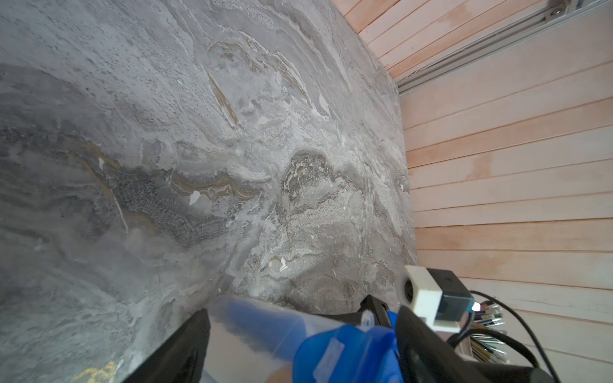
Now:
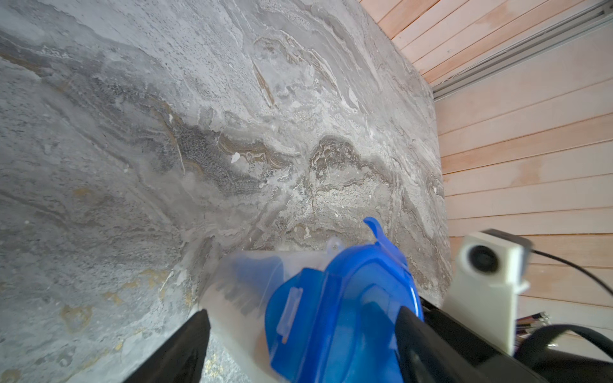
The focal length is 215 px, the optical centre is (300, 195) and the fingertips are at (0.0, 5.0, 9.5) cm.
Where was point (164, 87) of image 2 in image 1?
[87, 121]
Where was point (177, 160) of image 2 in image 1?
[116, 217]
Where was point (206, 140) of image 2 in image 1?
[154, 184]
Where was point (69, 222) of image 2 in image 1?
out of view
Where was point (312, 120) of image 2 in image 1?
[281, 136]
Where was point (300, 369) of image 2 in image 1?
out of view
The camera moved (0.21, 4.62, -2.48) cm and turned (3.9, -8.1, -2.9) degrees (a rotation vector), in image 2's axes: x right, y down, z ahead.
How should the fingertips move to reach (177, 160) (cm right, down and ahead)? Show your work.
In image 1: (116, 217)
Lens distortion: small
Corrected for the turn = (116, 217) rotated by (-3.9, 8.1, 2.9) degrees = (161, 221)
Parallax in y = 221 - 160 = 61 px
Pixels from centre = 221 - 195 = 26 px
Depth = (focal length × move down - pixels from centre × move ahead) / parallax = (215 × 4.62 - 26 × (-2.48)) / 61 = (993.3 - (-64.48)) / 61 = 1057.78 / 61 = 17.3 cm
Right of the camera = (x - centre x) × depth / focal length = (177 - 300) × 17.3 / 215 = -9.9 cm
Down from the camera = (y - centre y) × depth / focal length = (160 - 195) × 17.3 / 215 = -2.8 cm
From the fingertips = (right, down, depth) - fingertips = (-9.9, -2.8, 17.3) - (0.0, 5.0, 9.5) = (-9.9, -7.8, 7.8) cm
Between the fingers? no
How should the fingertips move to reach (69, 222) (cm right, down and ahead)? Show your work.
In image 1: out of view, so can't triangulate
Estimated depth ≈ 13.8 cm
Right of the camera ≈ -14.9 cm
Down from the camera ≈ 1.6 cm
From the fingertips = (right, down, depth) - fingertips = (-14.9, 1.6, 13.8) - (0.0, 5.0, 9.5) = (-14.9, -3.4, 4.3) cm
Between the fingers? no
